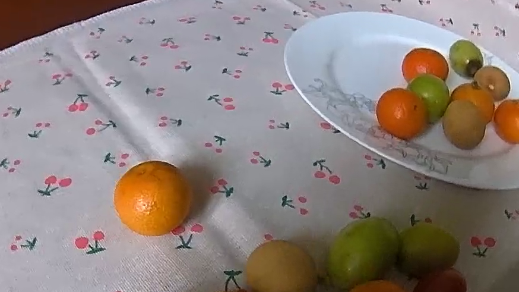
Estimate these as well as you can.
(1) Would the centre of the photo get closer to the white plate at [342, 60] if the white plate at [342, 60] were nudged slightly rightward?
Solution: No.
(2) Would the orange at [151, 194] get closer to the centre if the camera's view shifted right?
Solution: No.
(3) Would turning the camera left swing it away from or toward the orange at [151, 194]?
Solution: Toward.
